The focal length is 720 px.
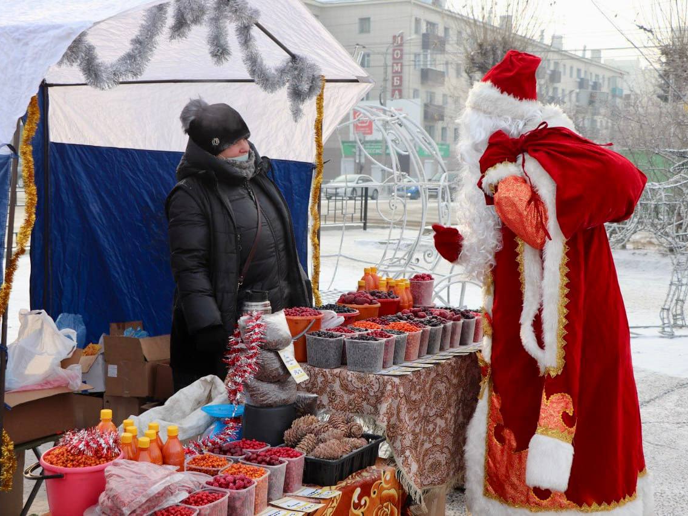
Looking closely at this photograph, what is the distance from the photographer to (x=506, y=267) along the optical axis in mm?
2891

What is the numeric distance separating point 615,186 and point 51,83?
3514 millimetres

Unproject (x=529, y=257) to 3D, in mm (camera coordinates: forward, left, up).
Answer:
(2793, -712, 2)

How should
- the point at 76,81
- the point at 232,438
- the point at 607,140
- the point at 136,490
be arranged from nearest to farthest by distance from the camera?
the point at 136,490 < the point at 232,438 < the point at 76,81 < the point at 607,140

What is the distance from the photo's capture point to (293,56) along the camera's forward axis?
4.43 meters

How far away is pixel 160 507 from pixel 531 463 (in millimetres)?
1360

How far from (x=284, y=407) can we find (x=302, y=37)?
8.48ft

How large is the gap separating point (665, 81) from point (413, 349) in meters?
11.5

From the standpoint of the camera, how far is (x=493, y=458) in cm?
291

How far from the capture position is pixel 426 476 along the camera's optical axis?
291 centimetres

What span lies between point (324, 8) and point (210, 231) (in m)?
47.3

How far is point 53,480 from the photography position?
205 cm

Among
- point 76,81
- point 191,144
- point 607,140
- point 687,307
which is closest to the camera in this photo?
point 191,144

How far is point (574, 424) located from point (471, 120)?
1.27 metres

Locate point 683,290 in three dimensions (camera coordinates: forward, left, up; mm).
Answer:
(10345, -4822, -455)

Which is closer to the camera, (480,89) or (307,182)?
(480,89)

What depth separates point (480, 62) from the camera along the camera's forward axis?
46.4 feet

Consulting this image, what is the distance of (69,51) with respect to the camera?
11.8ft

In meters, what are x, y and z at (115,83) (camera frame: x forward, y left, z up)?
(3.77, 1.20, 0.91)

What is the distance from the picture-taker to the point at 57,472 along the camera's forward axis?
2023 mm

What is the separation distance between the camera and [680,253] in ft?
24.6

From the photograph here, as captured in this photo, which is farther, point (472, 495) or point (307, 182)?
point (307, 182)

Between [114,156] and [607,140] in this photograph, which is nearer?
[114,156]
